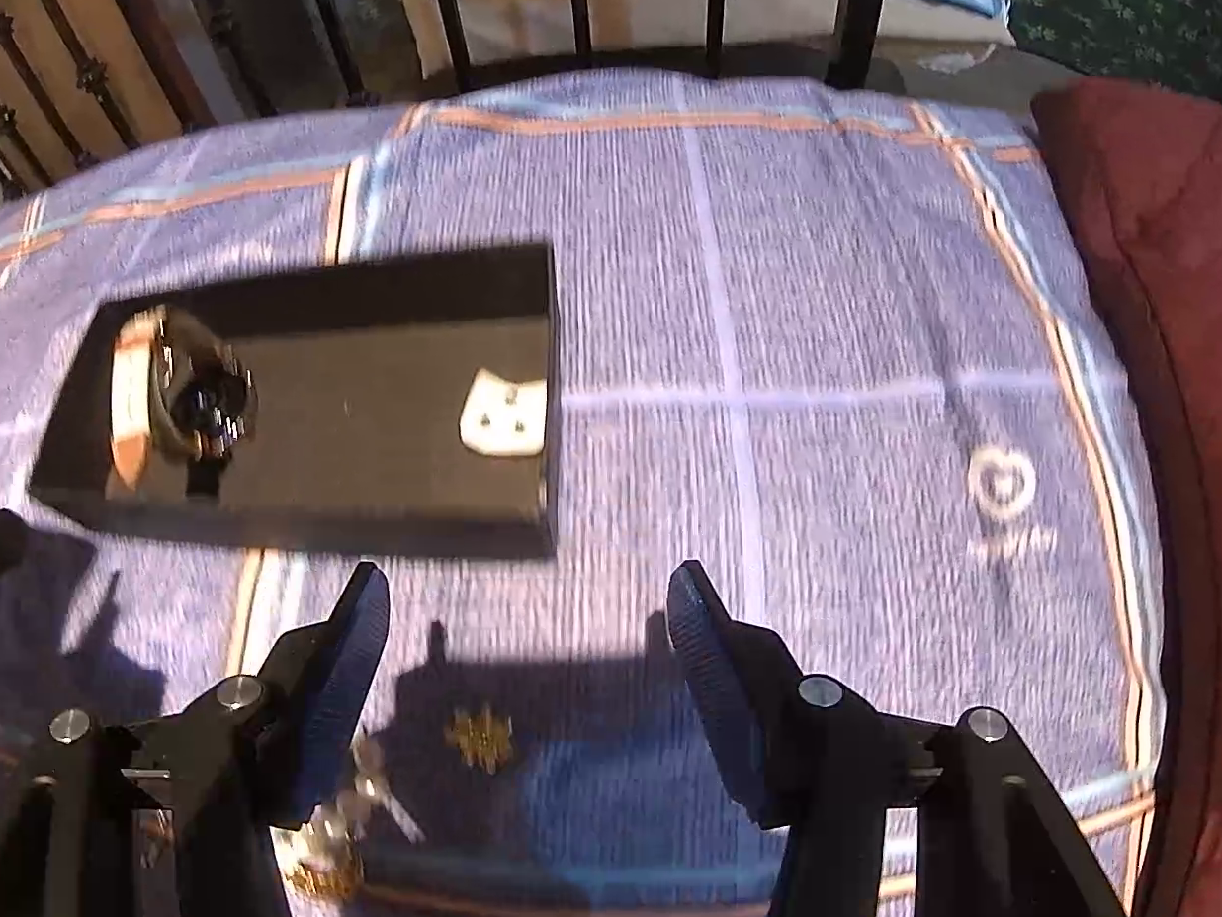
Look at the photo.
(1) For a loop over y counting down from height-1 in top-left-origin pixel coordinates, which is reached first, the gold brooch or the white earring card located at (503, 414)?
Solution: The gold brooch.
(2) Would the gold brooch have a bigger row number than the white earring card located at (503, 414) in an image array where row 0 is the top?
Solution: Yes.
